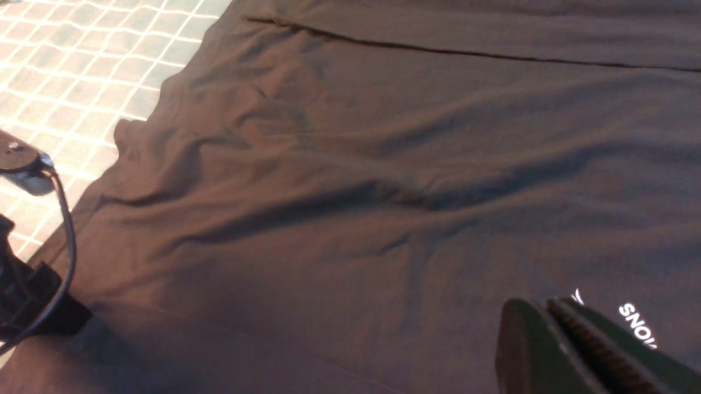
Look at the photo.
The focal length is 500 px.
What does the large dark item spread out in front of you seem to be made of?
Fabric
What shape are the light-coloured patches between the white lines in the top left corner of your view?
Roughly four-sided, like squares
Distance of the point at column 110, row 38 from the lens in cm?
63 cm
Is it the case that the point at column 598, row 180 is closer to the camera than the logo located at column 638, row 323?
No
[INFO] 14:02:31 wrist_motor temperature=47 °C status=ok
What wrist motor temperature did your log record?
The log recorded a wrist motor temperature of 47 °C.
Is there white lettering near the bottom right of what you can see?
Yes, there is some white lettering near the bottom right.
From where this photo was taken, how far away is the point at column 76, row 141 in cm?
54 cm
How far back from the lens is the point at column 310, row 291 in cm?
38 cm
